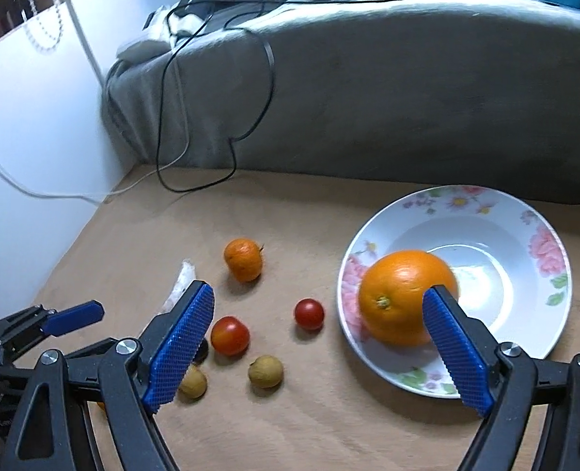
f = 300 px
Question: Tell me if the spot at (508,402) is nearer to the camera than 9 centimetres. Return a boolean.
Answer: True

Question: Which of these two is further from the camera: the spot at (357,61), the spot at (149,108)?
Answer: Between the spot at (149,108) and the spot at (357,61), the one that lies farther from the camera is the spot at (149,108).

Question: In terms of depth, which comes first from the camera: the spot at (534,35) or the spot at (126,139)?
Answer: Between the spot at (126,139) and the spot at (534,35), the nearer to the camera turns out to be the spot at (534,35).

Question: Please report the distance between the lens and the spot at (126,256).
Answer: The range from the camera to the spot at (126,256) is 36.6 centimetres.

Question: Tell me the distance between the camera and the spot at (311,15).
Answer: The spot at (311,15) has a depth from the camera of 21.1 centimetres.

